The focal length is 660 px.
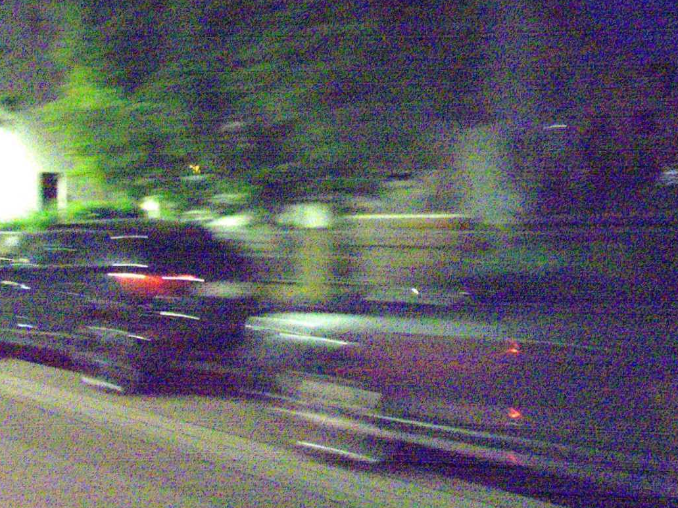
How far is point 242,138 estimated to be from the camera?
10737 mm

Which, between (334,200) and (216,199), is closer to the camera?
(334,200)

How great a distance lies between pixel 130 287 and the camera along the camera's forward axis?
211 inches

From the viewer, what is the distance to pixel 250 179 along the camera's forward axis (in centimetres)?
1043

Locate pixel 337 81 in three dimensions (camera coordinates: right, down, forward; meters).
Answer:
(-0.03, -2.09, 8.19)

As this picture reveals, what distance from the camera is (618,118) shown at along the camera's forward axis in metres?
38.4

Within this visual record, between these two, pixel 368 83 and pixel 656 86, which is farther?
pixel 656 86

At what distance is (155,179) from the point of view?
11787mm

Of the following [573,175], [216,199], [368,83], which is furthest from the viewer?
[573,175]

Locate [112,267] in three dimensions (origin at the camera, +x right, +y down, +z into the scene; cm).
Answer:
(-202, 12, 563)

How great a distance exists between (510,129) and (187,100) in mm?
9579

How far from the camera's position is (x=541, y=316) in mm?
3356

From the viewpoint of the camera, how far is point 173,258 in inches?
227

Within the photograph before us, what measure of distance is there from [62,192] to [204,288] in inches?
742

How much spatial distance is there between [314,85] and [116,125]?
3.82 metres

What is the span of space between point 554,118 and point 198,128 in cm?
1196

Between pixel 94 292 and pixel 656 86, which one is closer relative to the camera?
pixel 94 292

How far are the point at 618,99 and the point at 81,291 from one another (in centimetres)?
3804

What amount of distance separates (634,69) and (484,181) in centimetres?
2738

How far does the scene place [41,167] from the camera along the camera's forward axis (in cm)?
2149

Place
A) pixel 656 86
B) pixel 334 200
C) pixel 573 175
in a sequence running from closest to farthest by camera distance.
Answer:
pixel 334 200
pixel 573 175
pixel 656 86

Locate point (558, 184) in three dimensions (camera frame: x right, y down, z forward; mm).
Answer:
(6088, -1944, 19509)

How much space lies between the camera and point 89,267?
577 centimetres
